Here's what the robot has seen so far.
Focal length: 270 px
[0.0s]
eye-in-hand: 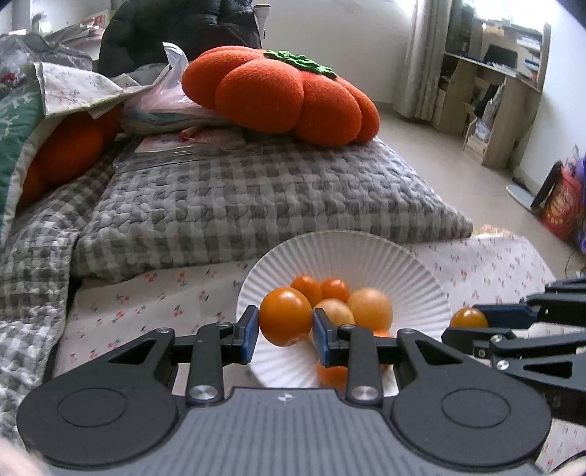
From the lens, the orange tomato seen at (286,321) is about 14.8 cm away.
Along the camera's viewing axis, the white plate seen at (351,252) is 30.9 cm out.
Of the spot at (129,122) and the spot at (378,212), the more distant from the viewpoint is the spot at (129,122).
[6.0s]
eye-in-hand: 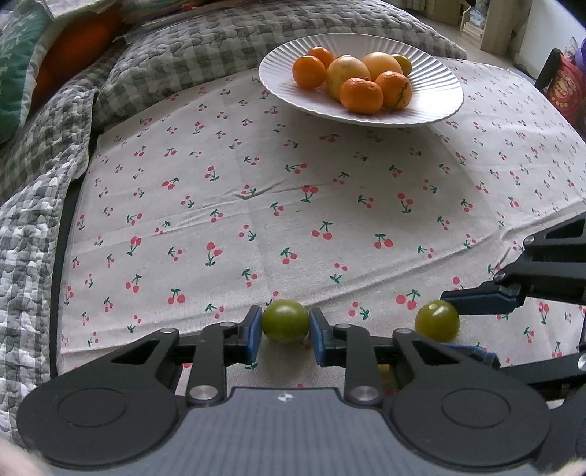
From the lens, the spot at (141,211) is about 22.4 cm away.
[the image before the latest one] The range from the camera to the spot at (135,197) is 31.8 cm.
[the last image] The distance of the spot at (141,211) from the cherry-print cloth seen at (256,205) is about 11.0 cm.
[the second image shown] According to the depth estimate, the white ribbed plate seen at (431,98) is 21.4 cm from the camera.
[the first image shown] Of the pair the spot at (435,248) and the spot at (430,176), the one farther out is the spot at (430,176).
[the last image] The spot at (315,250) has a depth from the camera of 18.9 cm.
